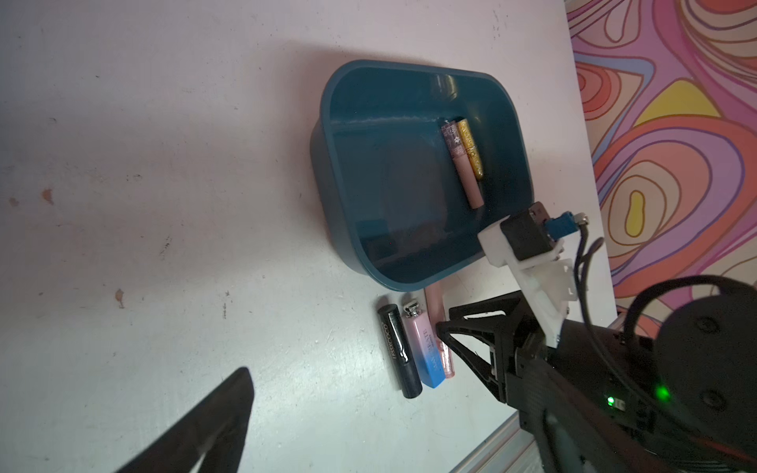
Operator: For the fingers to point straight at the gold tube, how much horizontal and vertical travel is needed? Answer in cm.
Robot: right 11.5 cm, then up 2.9 cm
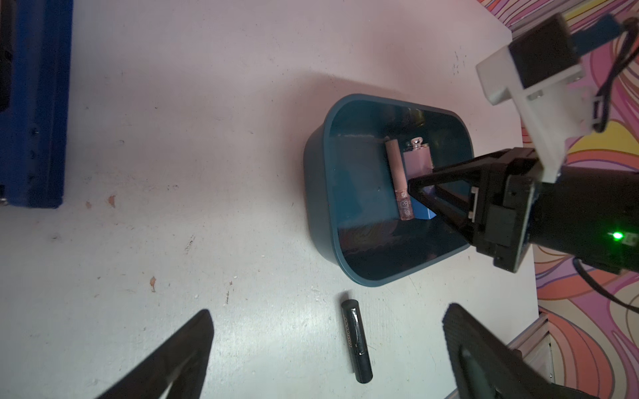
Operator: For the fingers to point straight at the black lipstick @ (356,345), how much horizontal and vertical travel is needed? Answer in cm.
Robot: right 4.0 cm, then down 16.0 cm
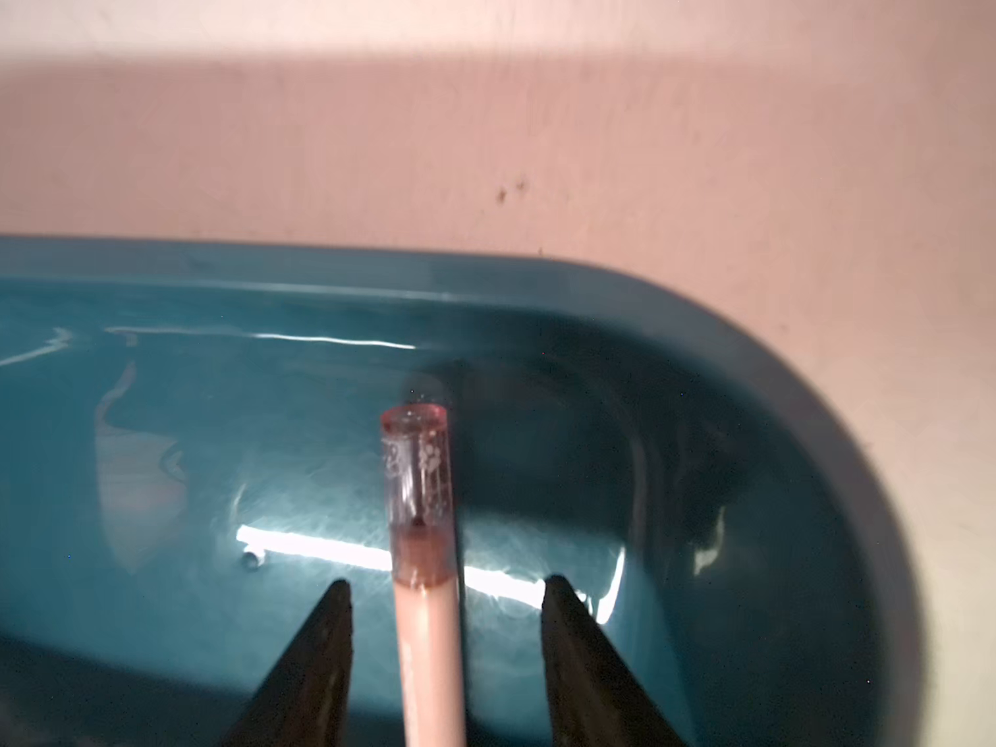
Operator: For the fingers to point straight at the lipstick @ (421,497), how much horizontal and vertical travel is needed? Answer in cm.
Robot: left 1.1 cm, then up 0.3 cm
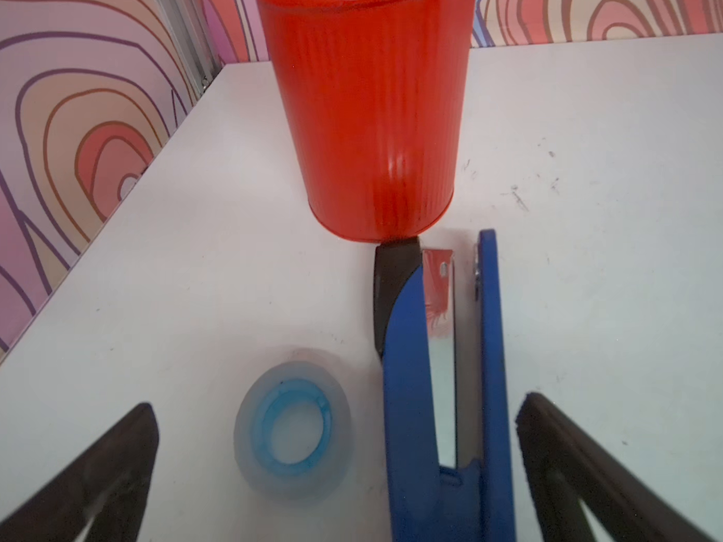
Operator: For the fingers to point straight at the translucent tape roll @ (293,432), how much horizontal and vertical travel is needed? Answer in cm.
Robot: left 1.4 cm, then down 6.4 cm
